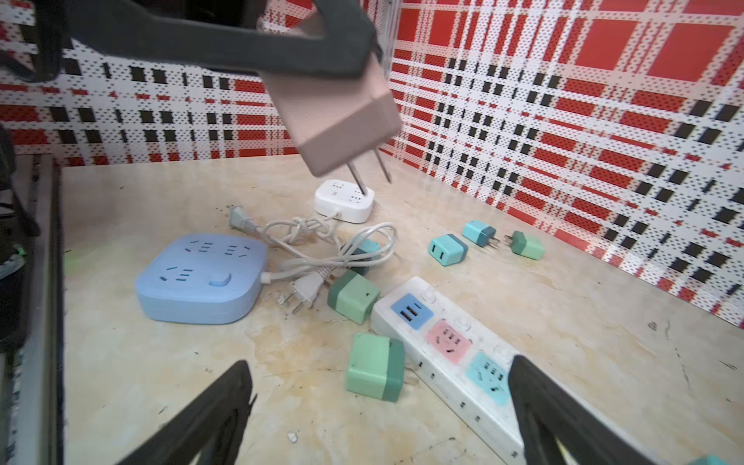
For the teal plug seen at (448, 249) and the power strip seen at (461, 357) to be equally far from the camera by moving only the teal plug, should the teal plug go away from the camera or toward the camera?
Toward the camera
A stop to keep the teal plug from being shoved away by the gripper should go on which side of the teal plug, left or right, in the camera's view?
Right
In a camera coordinate system whose z axis points into the scene, would the power strip sit at a higher z than the teal plug?
No
If the photo is rotated 90 degrees clockwise, which ends up farther left: the power strip or the teal plug?
The power strip
